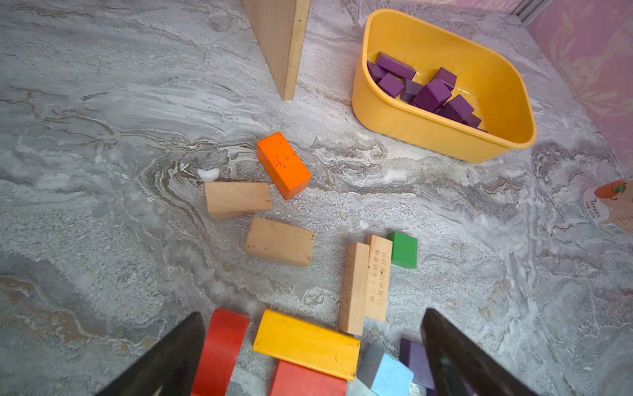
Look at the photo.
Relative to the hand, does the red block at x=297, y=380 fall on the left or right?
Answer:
Left
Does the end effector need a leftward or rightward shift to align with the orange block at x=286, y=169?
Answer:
Left
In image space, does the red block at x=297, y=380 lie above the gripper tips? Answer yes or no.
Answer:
No
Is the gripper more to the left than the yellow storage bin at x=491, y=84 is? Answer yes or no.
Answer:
Yes
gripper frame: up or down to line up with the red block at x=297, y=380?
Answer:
Down
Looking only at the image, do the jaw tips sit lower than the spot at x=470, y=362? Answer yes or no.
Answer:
No
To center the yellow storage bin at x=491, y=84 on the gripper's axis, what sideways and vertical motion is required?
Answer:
Right 281 mm, up 75 mm
